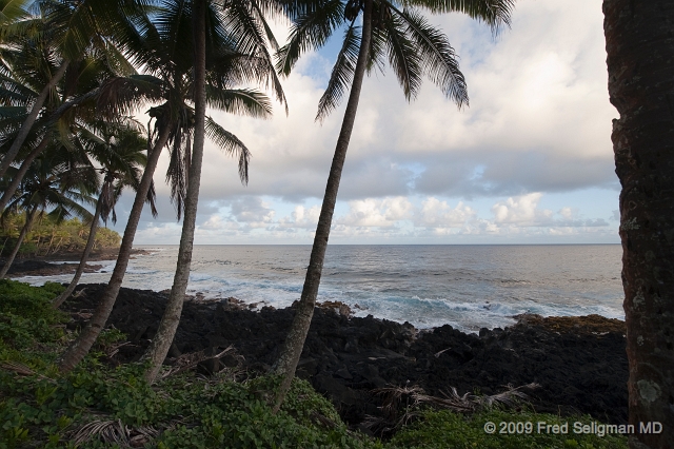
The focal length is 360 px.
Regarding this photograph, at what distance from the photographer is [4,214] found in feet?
65.5

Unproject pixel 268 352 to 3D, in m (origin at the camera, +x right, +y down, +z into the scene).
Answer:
(-1.84, 3.41, 9.55)

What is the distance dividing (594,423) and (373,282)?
87.0 ft

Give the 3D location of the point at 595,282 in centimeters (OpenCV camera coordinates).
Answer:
(2156, 487, 2989)

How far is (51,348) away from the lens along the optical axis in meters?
7.16

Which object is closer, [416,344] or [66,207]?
[416,344]

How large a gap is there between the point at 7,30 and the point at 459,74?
9862 millimetres

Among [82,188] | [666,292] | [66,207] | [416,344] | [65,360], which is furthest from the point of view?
[66,207]

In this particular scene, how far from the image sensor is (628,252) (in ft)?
6.56

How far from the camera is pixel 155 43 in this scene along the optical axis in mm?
7277

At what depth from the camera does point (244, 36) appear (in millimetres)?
7312

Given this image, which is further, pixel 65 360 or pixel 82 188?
pixel 82 188

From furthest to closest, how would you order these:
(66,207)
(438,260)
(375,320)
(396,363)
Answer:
(438,260) > (66,207) > (375,320) > (396,363)

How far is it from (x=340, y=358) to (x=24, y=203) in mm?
18908

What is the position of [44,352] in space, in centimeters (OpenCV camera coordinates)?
(-538, 235, 659)

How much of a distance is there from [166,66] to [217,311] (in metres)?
10.7

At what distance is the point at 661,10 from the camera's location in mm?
1996

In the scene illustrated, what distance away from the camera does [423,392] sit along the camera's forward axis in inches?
264

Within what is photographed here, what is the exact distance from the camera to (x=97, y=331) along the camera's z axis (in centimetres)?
564

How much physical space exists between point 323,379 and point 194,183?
4311 mm

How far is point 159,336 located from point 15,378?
173 cm

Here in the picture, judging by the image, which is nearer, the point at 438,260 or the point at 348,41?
the point at 348,41

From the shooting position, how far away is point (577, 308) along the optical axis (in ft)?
64.8
